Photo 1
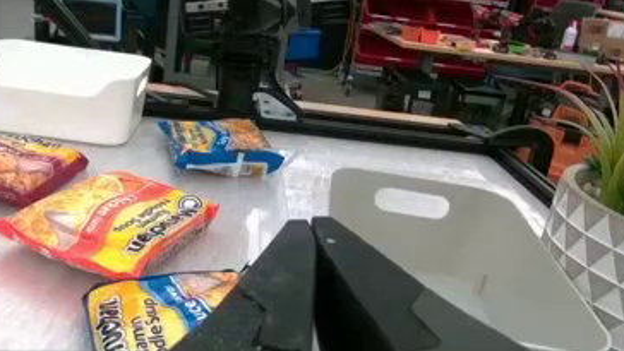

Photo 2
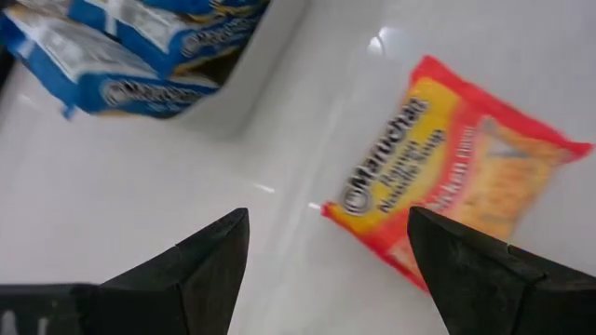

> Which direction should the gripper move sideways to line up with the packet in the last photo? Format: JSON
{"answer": "right"}
